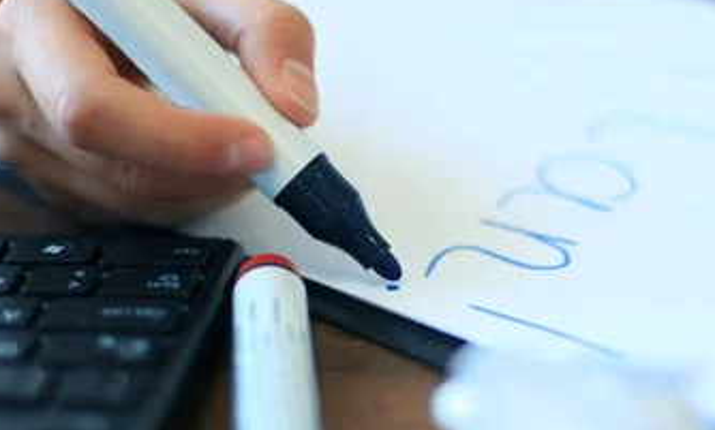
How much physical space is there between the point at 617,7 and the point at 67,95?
0.24 m

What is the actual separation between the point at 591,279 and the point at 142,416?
123 mm

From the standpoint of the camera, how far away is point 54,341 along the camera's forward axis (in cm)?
31

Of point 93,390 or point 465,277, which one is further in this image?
point 465,277

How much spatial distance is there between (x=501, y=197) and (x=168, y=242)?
0.10 meters

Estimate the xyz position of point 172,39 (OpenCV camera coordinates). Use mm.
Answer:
(-49, -46, 343)

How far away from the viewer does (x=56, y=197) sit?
1.30 feet

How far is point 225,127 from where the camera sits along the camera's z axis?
331 millimetres

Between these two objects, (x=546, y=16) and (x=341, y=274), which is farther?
(x=546, y=16)

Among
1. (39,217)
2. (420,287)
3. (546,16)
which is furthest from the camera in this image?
(546,16)

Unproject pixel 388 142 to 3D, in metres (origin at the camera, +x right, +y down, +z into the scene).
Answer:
(0.01, -0.02, 0.41)

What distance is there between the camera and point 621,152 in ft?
1.30

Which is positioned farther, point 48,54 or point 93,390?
point 48,54

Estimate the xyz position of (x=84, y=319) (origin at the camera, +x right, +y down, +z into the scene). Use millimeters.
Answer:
(-65, 25, 315)

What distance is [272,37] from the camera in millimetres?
364

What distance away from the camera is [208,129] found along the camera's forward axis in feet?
1.09

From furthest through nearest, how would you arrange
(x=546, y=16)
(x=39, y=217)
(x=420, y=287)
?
1. (x=546, y=16)
2. (x=39, y=217)
3. (x=420, y=287)

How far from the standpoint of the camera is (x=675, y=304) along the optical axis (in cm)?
32

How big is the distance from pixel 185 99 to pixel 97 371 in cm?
8

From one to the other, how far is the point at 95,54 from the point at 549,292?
0.45 feet

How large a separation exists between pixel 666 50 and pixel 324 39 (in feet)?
0.42

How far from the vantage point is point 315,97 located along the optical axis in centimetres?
36

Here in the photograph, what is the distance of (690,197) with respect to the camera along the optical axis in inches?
14.4
